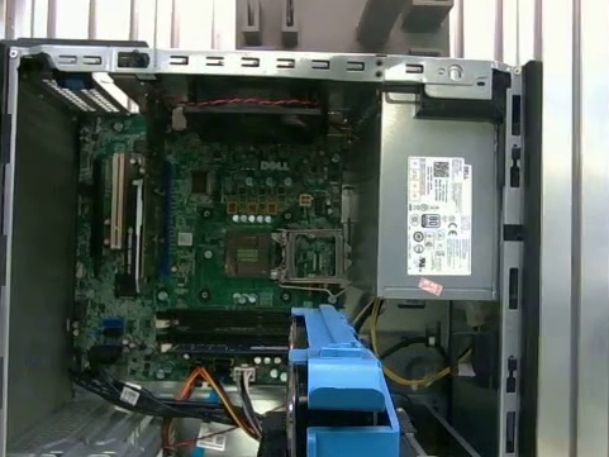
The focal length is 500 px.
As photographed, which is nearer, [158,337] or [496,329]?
[496,329]

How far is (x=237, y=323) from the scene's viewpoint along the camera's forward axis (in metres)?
0.454

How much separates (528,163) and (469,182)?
0.124ft

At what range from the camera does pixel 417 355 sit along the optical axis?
47.4 cm

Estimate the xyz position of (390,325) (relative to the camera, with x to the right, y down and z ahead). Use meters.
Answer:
(0.082, 0.093, 0.475)

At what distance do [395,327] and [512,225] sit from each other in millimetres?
187

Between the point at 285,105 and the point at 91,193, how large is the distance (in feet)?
0.750

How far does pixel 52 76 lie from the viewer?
0.339 meters

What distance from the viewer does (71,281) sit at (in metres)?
0.448

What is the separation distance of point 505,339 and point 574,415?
0.249 m

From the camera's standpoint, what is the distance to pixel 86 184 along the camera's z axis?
0.459 m

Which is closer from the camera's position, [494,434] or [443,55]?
[494,434]

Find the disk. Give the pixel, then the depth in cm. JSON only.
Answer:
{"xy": [342, 413], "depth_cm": 11.7}

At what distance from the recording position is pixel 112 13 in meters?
0.490

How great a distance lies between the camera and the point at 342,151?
47.3 centimetres

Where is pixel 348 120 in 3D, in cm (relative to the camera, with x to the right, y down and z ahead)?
(3.6, -8.8, 41.5)

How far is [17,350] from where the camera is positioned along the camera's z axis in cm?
33.4

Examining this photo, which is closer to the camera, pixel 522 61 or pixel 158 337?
pixel 158 337
